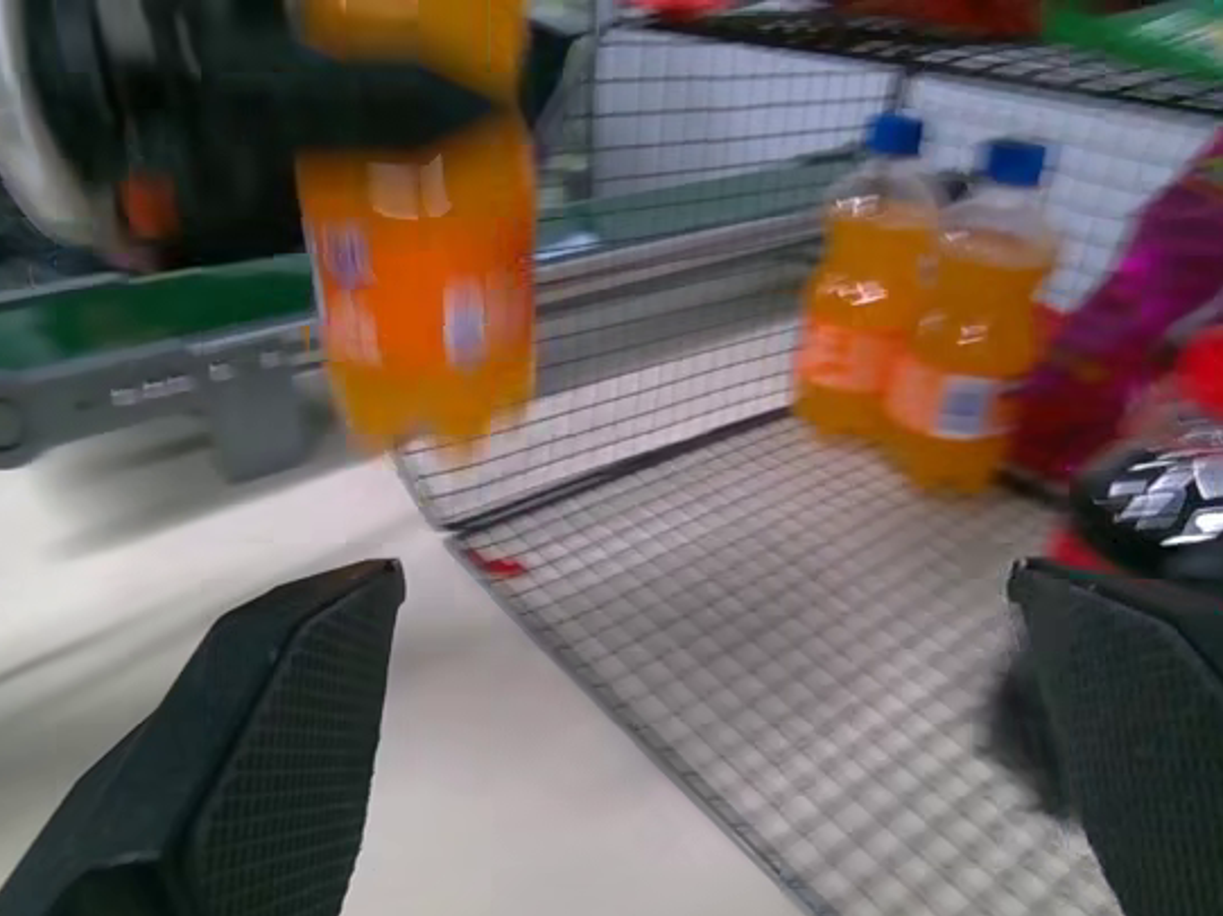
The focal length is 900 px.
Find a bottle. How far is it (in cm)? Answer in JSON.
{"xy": [955, 385], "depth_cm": 41.2}
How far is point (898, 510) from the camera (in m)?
0.436
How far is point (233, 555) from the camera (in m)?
0.387
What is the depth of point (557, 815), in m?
0.281
